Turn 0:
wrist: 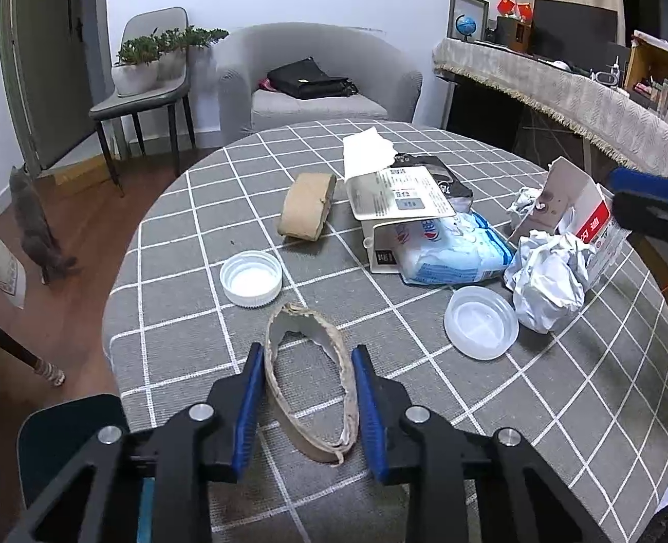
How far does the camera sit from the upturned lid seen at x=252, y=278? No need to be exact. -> Its depth is about 16 centimetres.
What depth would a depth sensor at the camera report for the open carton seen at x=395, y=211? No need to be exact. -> Maybe 16 centimetres.
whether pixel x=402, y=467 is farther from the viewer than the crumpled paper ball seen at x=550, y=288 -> No.
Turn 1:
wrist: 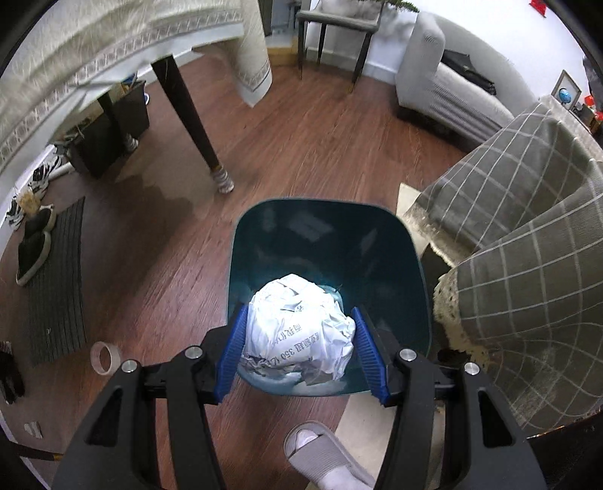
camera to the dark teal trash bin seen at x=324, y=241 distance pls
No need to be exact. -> 38 centimetres or so.
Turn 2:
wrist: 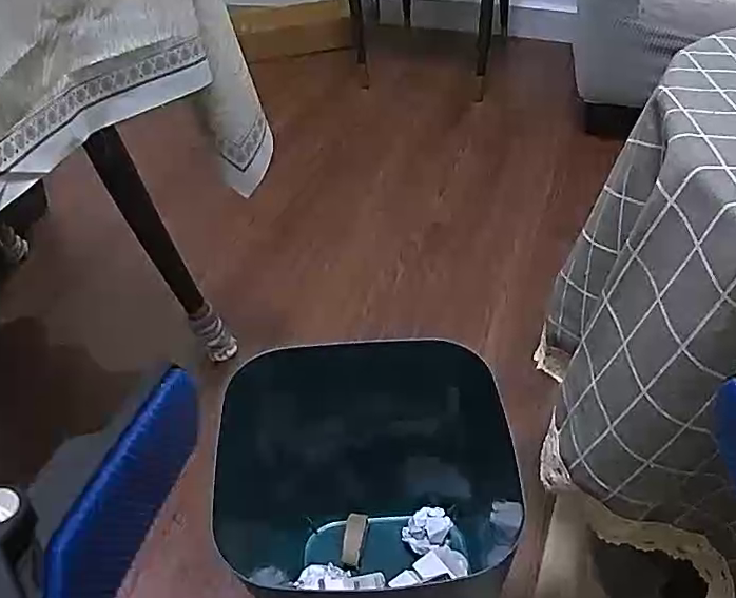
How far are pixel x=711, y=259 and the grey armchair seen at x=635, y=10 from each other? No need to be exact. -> Straight line: 101 centimetres.
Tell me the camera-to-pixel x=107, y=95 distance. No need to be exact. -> Maybe 53 centimetres.
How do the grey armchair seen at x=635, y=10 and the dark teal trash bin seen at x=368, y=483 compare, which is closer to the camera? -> The dark teal trash bin.
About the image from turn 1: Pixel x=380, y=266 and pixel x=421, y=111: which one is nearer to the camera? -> Pixel x=380, y=266 is the nearer one.
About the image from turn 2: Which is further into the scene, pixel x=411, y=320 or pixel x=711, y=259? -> Looks like pixel x=411, y=320.
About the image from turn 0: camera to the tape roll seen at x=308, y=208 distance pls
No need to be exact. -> The tape roll seen at x=308, y=208 sits about 17 centimetres away.
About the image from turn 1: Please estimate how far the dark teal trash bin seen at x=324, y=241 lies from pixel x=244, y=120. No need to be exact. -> It comes to 72 centimetres.
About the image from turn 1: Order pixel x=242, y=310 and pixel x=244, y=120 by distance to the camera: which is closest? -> Going with pixel x=242, y=310.
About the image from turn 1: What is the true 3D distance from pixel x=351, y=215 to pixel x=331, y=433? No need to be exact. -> roughly 44 centimetres
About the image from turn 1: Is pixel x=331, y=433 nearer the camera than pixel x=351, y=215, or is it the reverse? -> Going with pixel x=351, y=215.
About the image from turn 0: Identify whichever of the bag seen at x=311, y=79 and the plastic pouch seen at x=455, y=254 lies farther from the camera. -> The bag, I'd say.
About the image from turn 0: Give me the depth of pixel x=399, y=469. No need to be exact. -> Looks like 6 centimetres.
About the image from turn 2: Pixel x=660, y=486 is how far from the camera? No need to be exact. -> About 36 centimetres.
